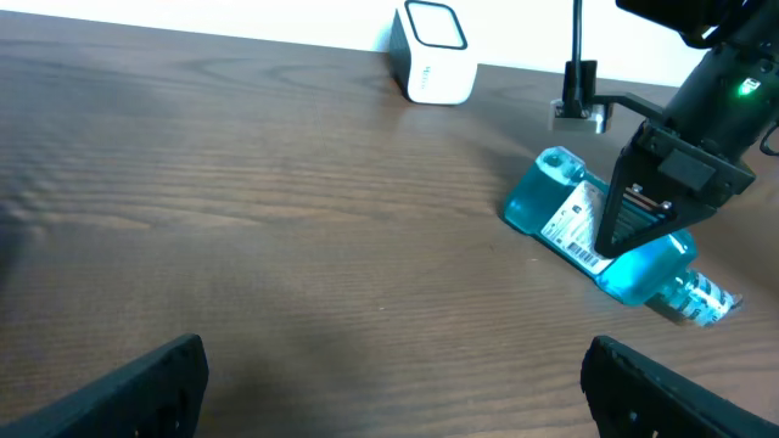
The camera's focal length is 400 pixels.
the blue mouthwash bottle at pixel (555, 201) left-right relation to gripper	Right.
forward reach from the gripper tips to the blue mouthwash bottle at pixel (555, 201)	23 centimeters.
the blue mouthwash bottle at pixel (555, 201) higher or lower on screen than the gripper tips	Higher.
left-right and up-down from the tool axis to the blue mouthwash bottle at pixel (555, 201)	13 centimeters to the right and 6 centimeters down.
